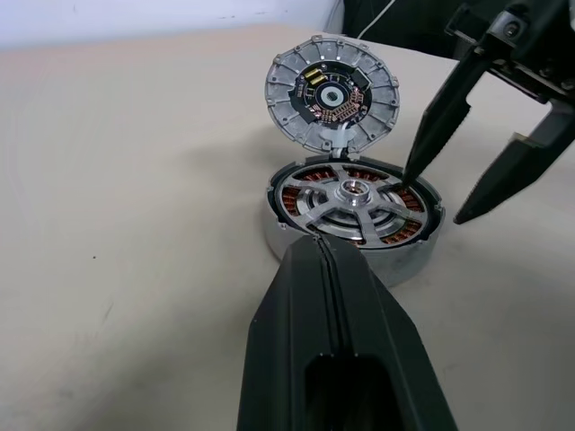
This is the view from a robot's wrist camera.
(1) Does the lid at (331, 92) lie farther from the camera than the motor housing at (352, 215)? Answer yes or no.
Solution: yes
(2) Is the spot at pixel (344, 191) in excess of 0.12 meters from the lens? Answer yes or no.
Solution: yes
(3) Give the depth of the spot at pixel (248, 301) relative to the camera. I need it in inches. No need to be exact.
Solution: 6 inches
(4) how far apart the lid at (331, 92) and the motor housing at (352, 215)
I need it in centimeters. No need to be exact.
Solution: 8 centimeters
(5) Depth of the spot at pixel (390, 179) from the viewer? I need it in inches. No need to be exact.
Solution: 8 inches
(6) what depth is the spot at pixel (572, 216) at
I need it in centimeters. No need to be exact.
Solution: 21 centimeters
